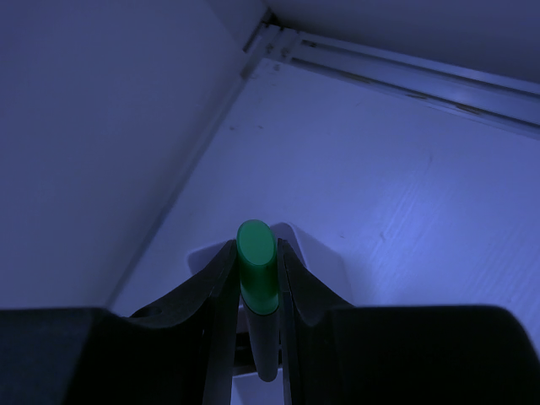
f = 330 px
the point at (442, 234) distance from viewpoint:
30.9 centimetres.
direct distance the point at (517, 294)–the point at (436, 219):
8.7 centimetres.
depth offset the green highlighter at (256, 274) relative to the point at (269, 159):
-29.3 centimetres.
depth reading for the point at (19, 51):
28.4 centimetres.
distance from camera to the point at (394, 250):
32.4 centimetres.
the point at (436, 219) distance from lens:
31.5 centimetres.
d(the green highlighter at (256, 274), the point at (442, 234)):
24.7 centimetres.
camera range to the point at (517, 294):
27.2 centimetres.
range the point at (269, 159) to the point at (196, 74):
14.7 centimetres.
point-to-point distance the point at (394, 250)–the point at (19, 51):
38.2 centimetres.
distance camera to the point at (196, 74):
43.1 centimetres.
